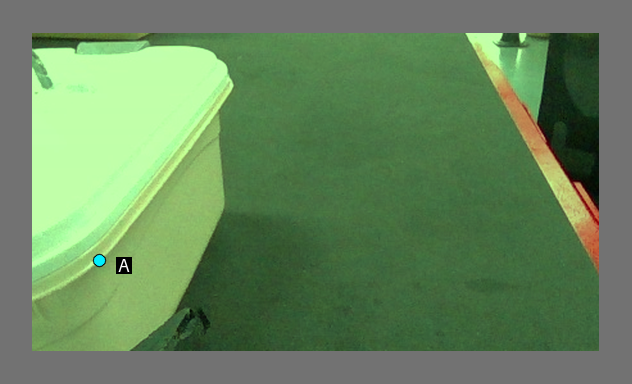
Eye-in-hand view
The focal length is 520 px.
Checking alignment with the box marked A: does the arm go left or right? left
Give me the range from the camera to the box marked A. 24.3 centimeters
